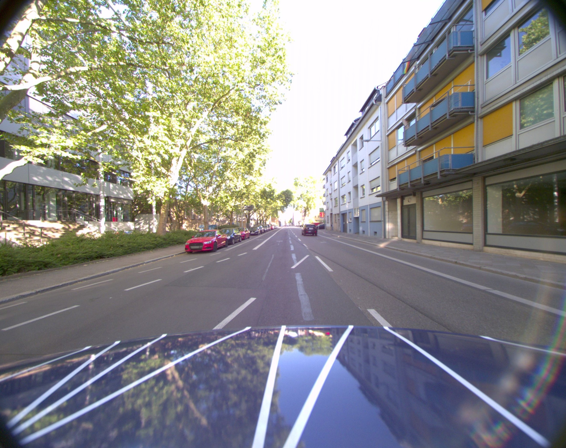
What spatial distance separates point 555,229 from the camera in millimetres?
12711

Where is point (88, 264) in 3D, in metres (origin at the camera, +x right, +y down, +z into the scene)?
(-8.68, 1.68, 8.84)

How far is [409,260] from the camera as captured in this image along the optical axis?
8.98 meters

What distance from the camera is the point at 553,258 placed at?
21.6 ft

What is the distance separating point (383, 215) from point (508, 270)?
442 inches

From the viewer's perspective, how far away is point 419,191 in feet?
41.9

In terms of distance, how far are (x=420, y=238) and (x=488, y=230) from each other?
4.23 meters

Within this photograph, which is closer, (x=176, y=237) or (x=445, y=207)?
(x=445, y=207)

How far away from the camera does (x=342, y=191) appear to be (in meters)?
31.3

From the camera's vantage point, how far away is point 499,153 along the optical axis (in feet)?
26.8

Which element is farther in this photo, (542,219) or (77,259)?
(542,219)

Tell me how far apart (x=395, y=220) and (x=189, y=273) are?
53.1ft

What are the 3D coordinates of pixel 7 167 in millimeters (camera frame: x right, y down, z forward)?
(-9354, -1978, 6722)

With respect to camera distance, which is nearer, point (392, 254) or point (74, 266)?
point (74, 266)

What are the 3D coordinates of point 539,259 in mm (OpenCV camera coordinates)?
(8858, 1148, 6903)

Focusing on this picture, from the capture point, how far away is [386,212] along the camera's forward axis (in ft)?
56.4

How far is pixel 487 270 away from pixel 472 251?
3.48 meters

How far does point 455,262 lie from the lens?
25.9 feet

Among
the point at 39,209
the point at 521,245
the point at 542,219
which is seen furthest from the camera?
the point at 39,209

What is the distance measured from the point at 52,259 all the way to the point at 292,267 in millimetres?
9619

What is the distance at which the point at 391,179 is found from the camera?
16527 mm

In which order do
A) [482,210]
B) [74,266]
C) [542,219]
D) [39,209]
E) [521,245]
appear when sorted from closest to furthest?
1. [521,245]
2. [74,266]
3. [482,210]
4. [542,219]
5. [39,209]

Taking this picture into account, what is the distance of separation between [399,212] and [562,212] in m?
11.6
